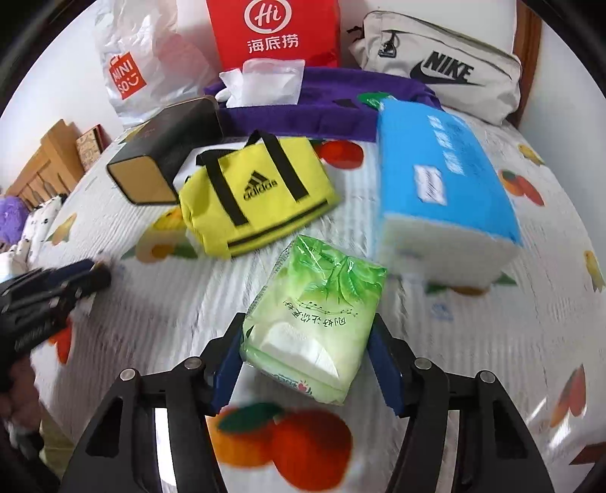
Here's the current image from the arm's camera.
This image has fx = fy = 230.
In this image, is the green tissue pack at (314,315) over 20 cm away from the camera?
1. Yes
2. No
2

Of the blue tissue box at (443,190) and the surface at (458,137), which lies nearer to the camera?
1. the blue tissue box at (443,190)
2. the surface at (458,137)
1

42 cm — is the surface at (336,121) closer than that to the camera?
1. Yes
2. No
1

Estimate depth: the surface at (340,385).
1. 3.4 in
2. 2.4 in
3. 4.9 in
1

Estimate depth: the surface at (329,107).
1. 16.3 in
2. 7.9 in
2

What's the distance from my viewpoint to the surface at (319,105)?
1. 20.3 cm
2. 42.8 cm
1

